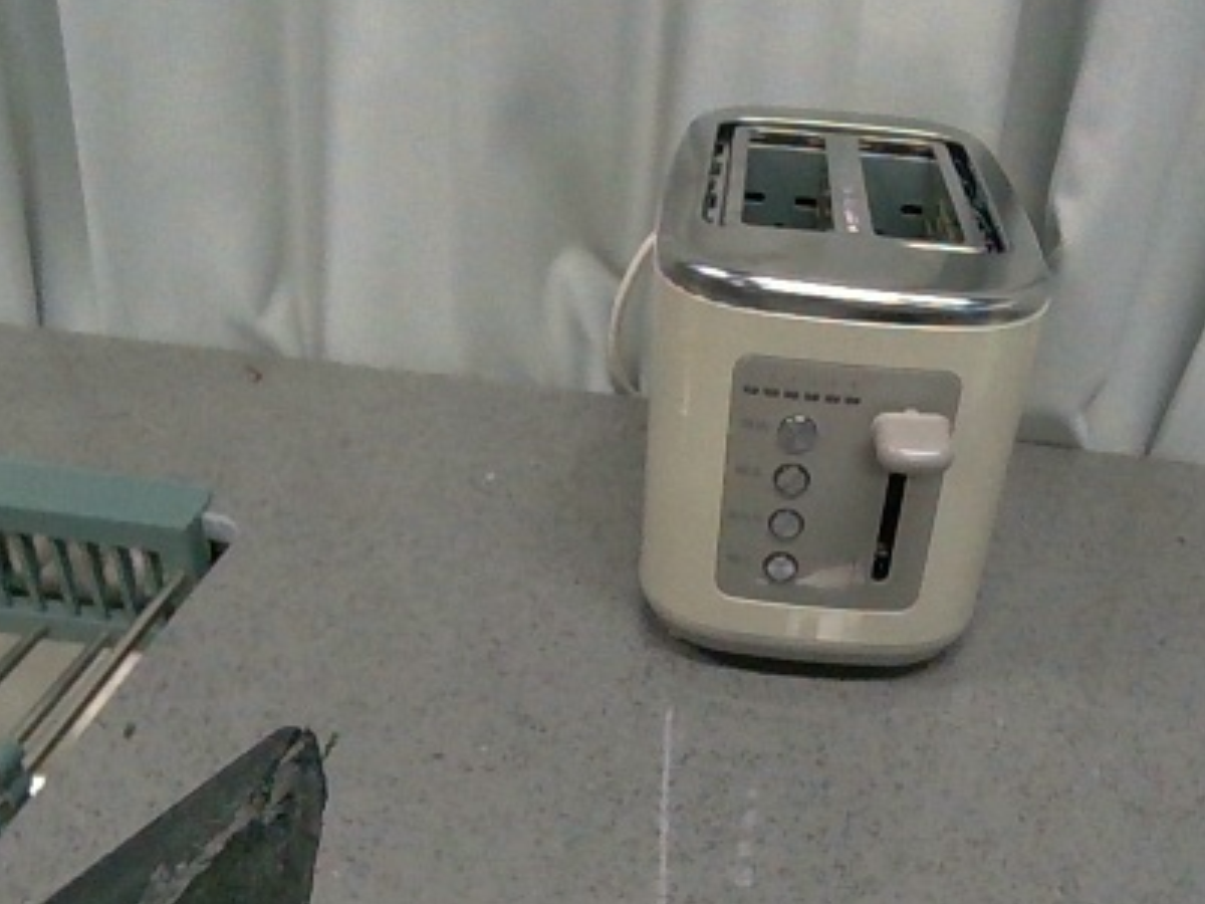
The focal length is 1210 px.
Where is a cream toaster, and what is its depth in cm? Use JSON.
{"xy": [851, 296], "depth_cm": 42.5}
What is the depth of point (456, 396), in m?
0.735
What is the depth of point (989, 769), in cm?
48.7
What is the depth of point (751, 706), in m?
0.510
